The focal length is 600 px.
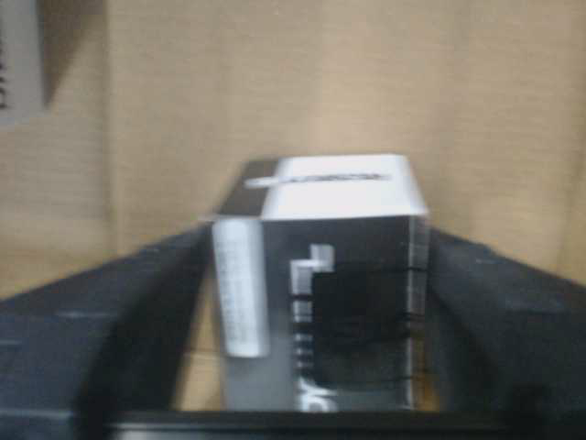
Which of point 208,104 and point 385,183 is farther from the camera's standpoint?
point 208,104

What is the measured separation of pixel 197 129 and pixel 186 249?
53 mm

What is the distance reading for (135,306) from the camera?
0.343ft

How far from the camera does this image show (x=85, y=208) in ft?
0.61

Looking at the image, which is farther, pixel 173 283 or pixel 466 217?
pixel 466 217

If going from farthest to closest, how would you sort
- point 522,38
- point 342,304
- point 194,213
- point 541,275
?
point 194,213 > point 522,38 > point 342,304 > point 541,275

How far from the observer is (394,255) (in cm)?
12.4

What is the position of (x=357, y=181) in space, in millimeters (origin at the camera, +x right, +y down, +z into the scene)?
(17, -11, 146)

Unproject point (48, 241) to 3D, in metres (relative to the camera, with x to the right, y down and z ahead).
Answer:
(-0.077, 0.004, 0.192)

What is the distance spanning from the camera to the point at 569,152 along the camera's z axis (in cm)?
16.7

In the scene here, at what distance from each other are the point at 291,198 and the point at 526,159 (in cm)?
7.6

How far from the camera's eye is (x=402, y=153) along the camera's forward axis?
0.563 feet

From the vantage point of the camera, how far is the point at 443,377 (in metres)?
0.13

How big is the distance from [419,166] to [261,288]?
0.07 meters

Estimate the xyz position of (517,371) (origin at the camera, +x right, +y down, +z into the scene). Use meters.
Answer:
(0.035, 0.022, 0.090)

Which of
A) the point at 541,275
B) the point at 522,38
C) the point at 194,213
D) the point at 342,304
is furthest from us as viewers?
the point at 194,213

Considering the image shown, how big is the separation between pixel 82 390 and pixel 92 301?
0.02 m

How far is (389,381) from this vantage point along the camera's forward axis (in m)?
0.14

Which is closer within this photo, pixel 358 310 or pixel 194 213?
pixel 358 310

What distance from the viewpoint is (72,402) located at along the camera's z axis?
83 millimetres

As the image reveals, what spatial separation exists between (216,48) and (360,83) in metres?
0.04

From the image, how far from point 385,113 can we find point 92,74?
84 millimetres

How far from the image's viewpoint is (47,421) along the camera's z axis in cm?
8.0
